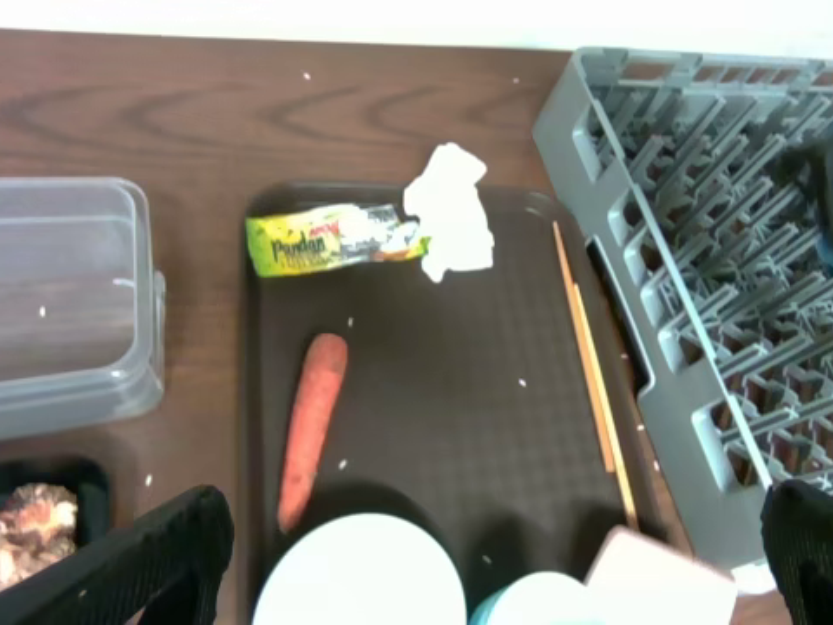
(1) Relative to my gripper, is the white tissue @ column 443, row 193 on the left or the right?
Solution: Left.
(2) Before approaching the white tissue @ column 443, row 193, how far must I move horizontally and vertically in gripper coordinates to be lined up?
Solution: Left by 50 millimetres, then down by 53 millimetres.
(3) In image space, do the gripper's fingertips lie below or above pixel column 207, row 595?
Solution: Above.
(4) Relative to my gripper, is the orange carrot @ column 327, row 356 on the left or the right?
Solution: Left.
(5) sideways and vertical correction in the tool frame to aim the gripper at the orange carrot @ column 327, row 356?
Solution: Left by 122 millimetres, then down by 132 millimetres.
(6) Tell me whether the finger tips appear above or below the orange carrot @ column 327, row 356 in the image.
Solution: Below.
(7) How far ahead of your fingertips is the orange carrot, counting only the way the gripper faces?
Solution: 276 millimetres.
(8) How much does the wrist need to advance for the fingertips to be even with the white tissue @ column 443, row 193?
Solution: 428 millimetres.
